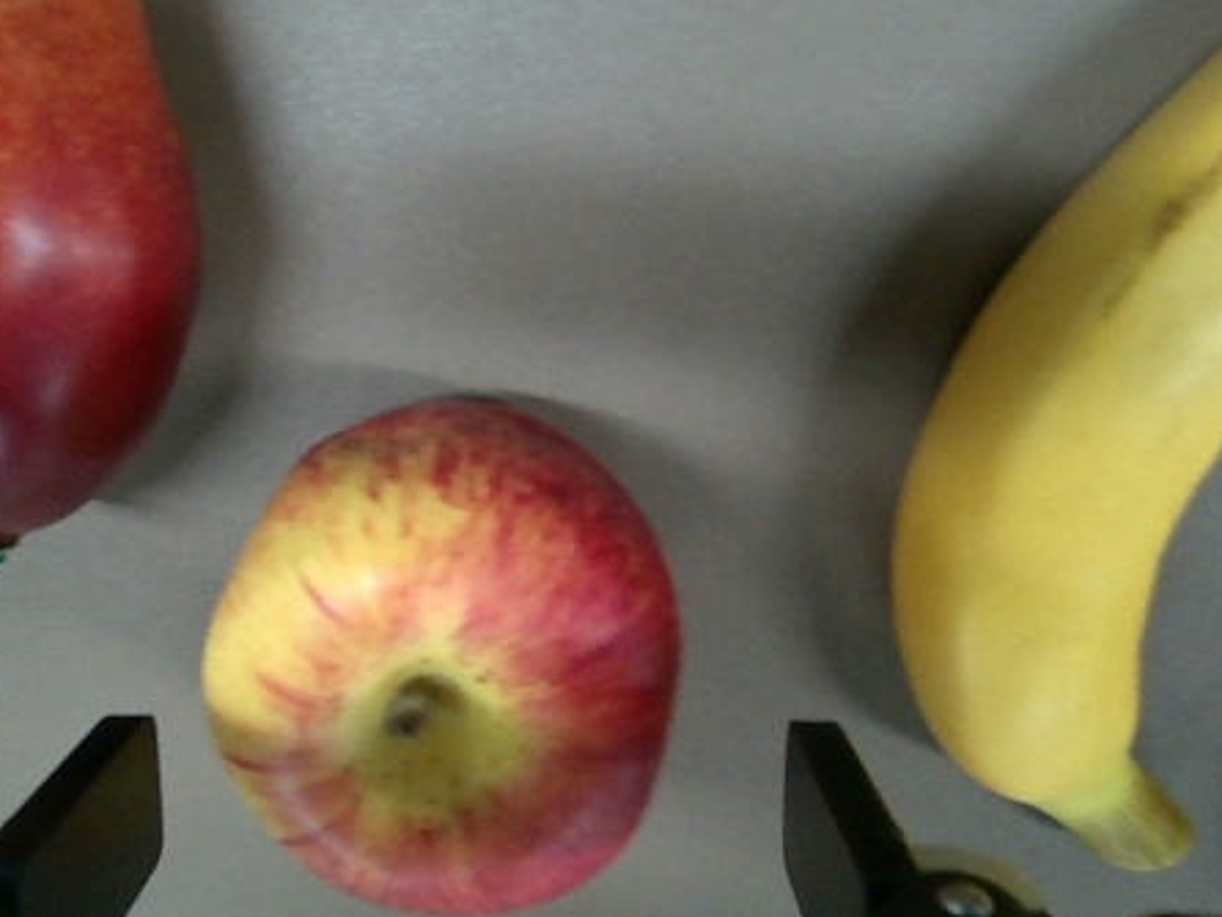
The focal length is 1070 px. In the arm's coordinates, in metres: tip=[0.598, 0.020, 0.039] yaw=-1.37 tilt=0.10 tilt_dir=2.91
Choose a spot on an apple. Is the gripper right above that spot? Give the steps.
Apple: pixel (440, 665)
Spot straight below the gripper: (471, 779)
Error right in the picture ≈ -0.002 m
Error up in the picture ≈ 0.027 m
Picture right, in the arm's axes = (cos(yaw), sin(yaw)) = (cos(-1.37), sin(-1.37)) = (0.199, -0.980)
Picture up, in the arm's axes = (-sin(yaw), cos(yaw)) = (0.980, 0.199)
Move = error right · picture right + error up · picture up = -0.002 · (0.199, -0.980) + 0.027 · (0.980, 0.199) = (0.026, 0.007) m
Target = tip + move = (0.598, 0.020) + (0.026, 0.007) = (0.624, 0.027) m
Distance to move = √(0.026² + 0.007²) = 0.027 m
Lined up (within 0.02 m)? 0.027 ≥ 0.02, so no
